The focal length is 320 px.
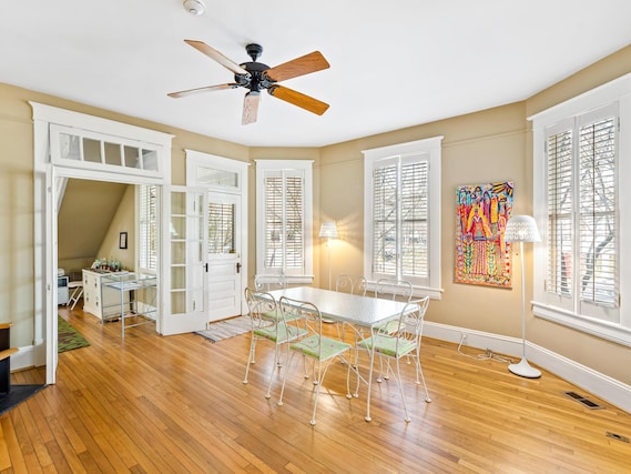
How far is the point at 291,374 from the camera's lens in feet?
10.6

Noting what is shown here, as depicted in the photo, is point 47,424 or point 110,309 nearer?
point 47,424

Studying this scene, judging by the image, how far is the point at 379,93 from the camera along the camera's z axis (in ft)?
11.3

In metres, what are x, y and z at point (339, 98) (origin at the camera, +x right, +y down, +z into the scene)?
(0.27, -1.56, 3.57)

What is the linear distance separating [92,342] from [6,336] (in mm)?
1435

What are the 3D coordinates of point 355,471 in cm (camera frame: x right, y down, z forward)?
(24, 142, 193)

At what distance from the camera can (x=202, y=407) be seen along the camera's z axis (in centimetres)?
259

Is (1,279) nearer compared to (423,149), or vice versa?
(1,279)

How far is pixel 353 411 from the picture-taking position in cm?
258

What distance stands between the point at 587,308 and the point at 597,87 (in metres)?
1.97

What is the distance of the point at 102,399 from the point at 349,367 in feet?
7.27

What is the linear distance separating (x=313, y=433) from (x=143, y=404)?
1.47 meters

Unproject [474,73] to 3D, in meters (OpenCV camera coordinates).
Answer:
(1.51, -1.55, 3.06)

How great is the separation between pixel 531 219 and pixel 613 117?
1.03 m

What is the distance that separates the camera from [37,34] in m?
2.37

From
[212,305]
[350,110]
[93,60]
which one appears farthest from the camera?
[212,305]

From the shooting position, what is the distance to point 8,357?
2.66 meters

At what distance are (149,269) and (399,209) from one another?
4250mm

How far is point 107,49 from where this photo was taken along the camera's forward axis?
2.56m

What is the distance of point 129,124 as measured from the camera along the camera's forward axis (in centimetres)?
399

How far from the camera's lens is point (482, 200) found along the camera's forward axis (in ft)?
12.8

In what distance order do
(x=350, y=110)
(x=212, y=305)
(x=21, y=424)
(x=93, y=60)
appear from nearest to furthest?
(x=21, y=424) → (x=93, y=60) → (x=350, y=110) → (x=212, y=305)

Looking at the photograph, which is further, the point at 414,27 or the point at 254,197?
the point at 254,197
